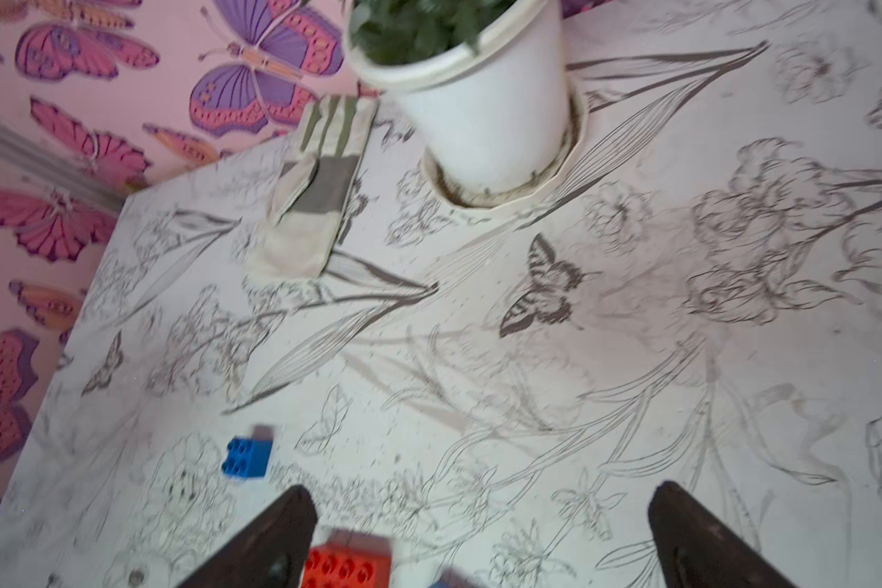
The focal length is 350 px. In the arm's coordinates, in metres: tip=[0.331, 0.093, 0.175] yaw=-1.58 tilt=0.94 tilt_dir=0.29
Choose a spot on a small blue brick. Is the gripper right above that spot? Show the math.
Small blue brick: pixel (243, 463)
Going straight down, the gripper lands at: (576, 485)
Gap right in the picture ≈ -0.291 m
Gap up in the picture ≈ 0.012 m
Picture right, in the arm's axes = (cos(yaw), sin(yaw)) = (cos(-1.58), sin(-1.58)) = (-0.009, -1.000)
Picture up, in the arm's axes = (-sin(yaw), cos(yaw)) = (1.000, -0.009)
Move = gap right · picture right + gap up · picture up = -0.291 · (-0.009, -1.000) + 0.012 · (1.000, -0.009) = (0.015, 0.291) m
Target = tip + move = (0.331, 0.093) + (0.015, 0.291) = (0.346, 0.384) m
Length of the move = √(0.015² + 0.291²) = 0.291 m
Lined up (within 0.02 m)? 0.291 ≥ 0.02, so no
